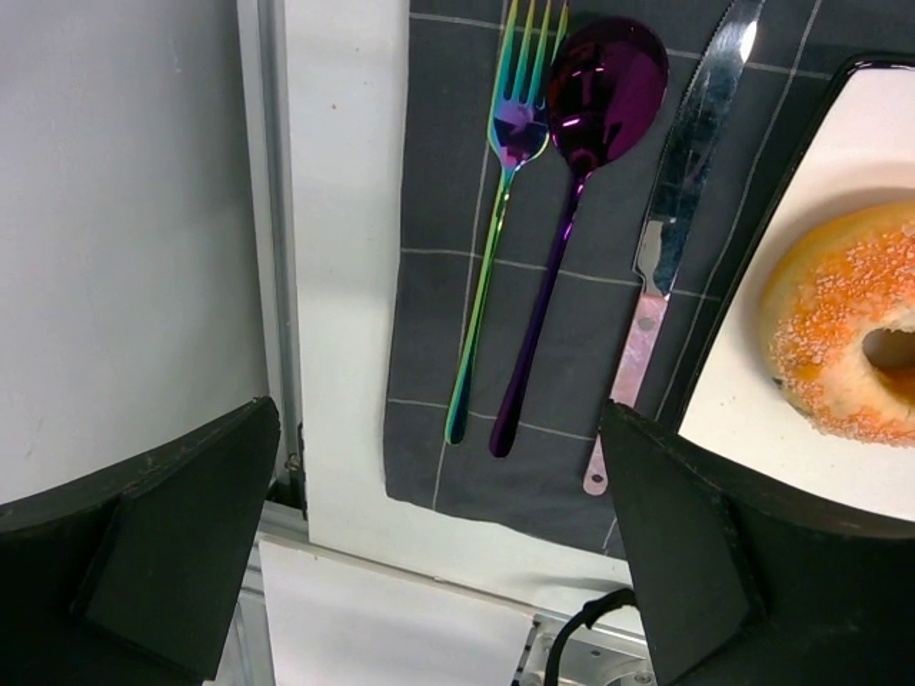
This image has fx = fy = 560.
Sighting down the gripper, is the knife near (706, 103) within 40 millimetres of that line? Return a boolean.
false
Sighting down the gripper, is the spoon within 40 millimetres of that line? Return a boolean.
false
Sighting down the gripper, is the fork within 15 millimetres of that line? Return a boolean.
false
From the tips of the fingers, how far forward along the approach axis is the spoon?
around 95 millimetres
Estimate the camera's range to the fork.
around 214 millimetres
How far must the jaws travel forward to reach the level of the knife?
around 107 millimetres
